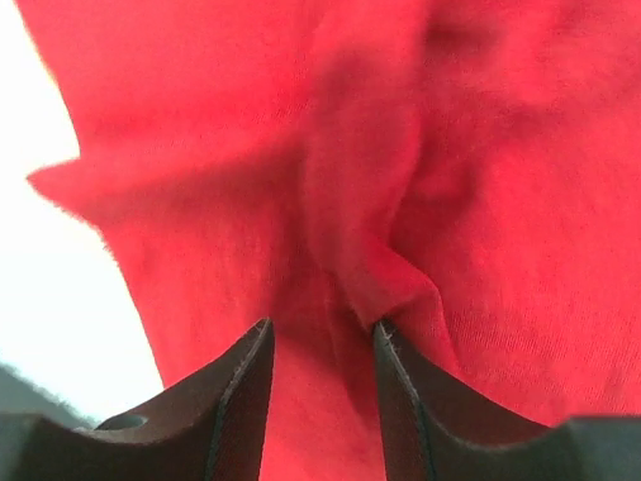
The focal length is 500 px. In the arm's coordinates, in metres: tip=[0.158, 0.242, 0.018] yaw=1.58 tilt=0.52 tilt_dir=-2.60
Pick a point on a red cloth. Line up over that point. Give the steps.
Red cloth: pixel (474, 149)
Going straight down, the gripper lands at: (324, 326)
Offset right in the picture ≈ 0.038 m
Offset up in the picture ≈ 0.055 m
Picture right, in the arm's axes = (cos(yaw), sin(yaw)) = (cos(1.58), sin(1.58)) = (-0.009, 1.000)
Picture up, in the arm's axes = (-sin(yaw), cos(yaw)) = (-1.000, -0.009)
Move = offset right · picture right + offset up · picture up = 0.038 · (-0.009, 1.000) + 0.055 · (-1.000, -0.009) = (-0.055, 0.038) m
New position = tip + move = (0.158, 0.242) + (-0.055, 0.038) = (0.103, 0.280) m
Distance to move = √((-0.055)² + 0.038²) = 0.067 m
Lined up before the move (within 0.02 m)? 0.067 ≥ 0.02, so no
